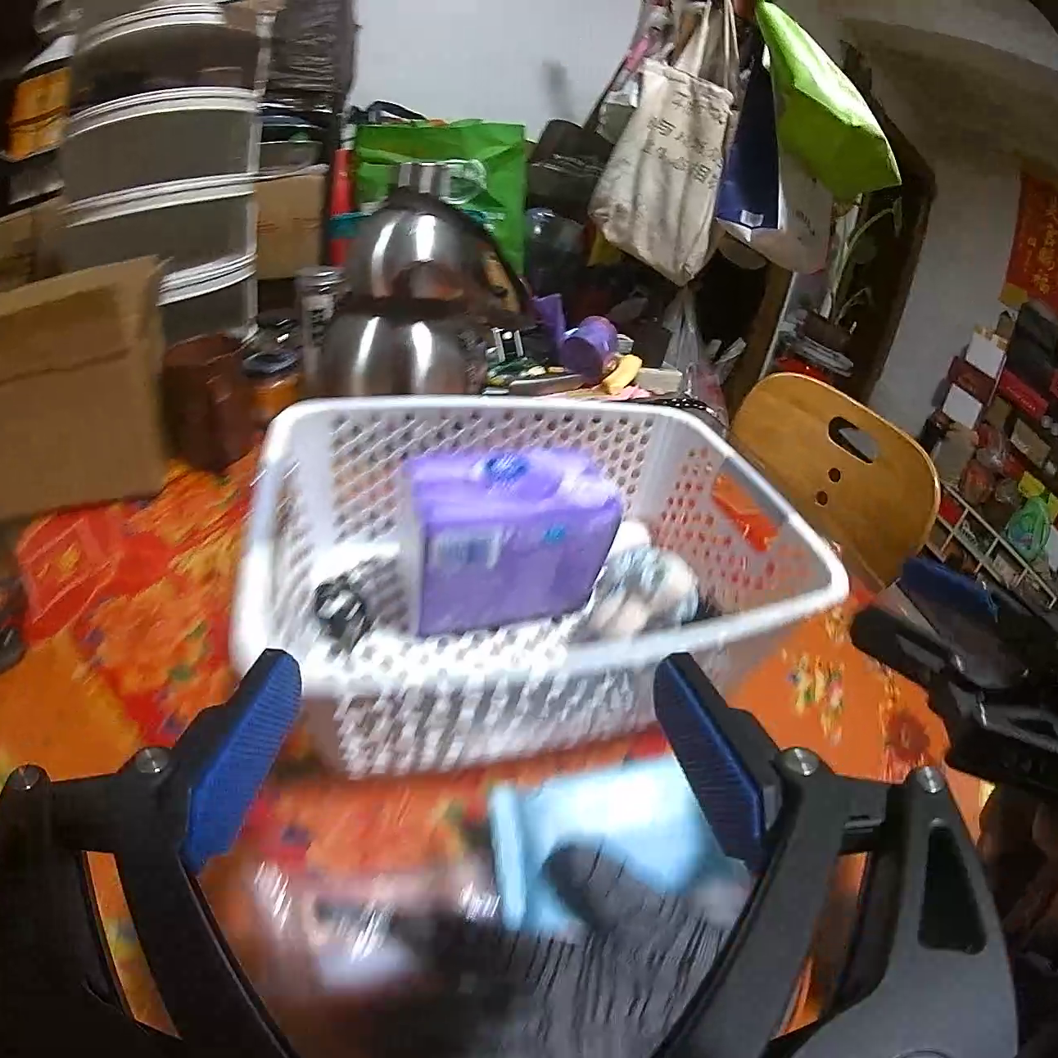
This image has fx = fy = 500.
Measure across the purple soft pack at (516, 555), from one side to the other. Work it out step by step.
Actual size ~ 10.8 cm
Edges: (513, 450), (518, 622)
Size in pixels = sqrt((518 - 513)**2 + (622 - 450)**2) = 172 px
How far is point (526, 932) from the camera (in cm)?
16.1
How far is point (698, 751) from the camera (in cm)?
8.7
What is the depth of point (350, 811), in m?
0.225
